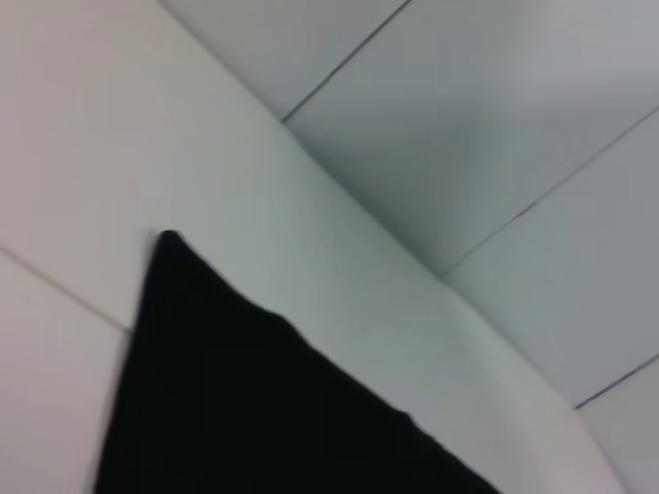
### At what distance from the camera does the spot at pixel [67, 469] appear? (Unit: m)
Roughly 0.236m.

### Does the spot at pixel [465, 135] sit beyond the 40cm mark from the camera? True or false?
True.

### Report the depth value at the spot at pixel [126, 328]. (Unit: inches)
Roughly 12.5in.

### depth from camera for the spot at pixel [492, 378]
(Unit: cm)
Roughly 82.7cm.

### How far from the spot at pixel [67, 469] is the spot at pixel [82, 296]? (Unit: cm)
Roughly 9.5cm.

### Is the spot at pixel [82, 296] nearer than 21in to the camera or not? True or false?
True.

